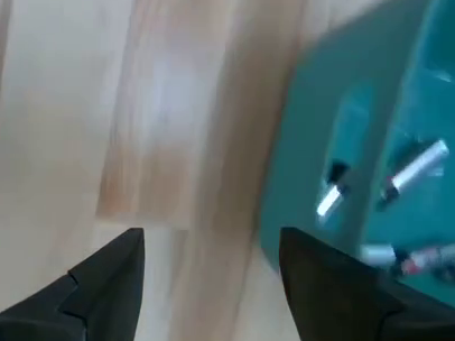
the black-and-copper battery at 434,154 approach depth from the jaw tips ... 9 centimeters.
